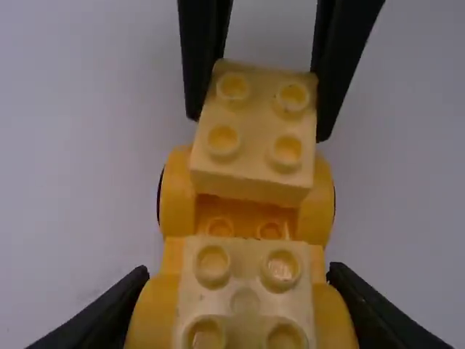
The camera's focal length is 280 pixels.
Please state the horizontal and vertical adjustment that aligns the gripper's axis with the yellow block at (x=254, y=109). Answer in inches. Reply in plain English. To center the yellow block at (x=254, y=109) on the tool axis, the gripper moves 0.2 inches right and 2.2 inches up.
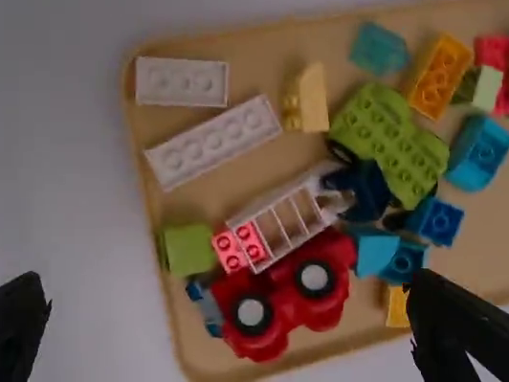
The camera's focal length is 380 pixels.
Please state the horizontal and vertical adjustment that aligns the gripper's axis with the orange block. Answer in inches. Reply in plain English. To center the orange block on the tool axis, the gripper moves 6.7 inches right and 0.0 inches up.
